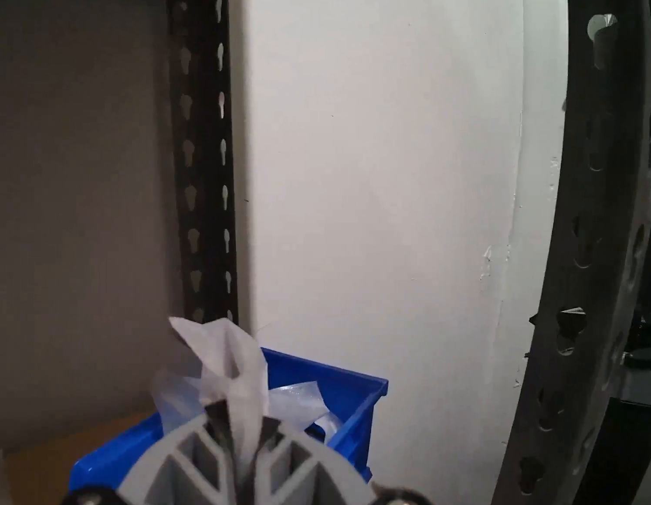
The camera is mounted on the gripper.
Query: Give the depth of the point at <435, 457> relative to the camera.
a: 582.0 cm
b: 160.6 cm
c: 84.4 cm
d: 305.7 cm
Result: c: 84.4 cm
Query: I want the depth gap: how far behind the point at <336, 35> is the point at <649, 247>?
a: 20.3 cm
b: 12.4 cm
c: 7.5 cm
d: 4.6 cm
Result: a: 20.3 cm
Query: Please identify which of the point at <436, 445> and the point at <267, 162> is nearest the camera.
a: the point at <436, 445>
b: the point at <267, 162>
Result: b: the point at <267, 162>
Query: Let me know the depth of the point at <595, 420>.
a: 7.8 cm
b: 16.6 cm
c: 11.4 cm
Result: b: 16.6 cm
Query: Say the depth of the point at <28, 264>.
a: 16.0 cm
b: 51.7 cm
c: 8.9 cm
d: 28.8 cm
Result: d: 28.8 cm
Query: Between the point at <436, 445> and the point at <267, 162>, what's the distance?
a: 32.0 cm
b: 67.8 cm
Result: b: 67.8 cm
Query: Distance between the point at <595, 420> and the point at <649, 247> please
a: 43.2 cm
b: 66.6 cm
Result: b: 66.6 cm
